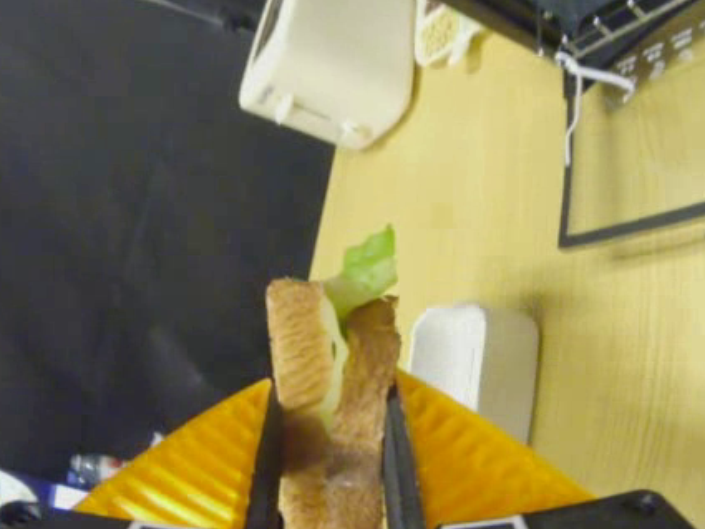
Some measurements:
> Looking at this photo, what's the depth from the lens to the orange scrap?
Orange scrap not visible
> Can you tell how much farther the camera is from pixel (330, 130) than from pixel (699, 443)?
About 0.350 m
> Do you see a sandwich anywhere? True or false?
True
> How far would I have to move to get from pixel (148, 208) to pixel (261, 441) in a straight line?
About 1.046 m
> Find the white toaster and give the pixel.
(329, 42)
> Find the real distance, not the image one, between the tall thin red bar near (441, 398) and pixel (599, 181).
No tall thin red bar in view
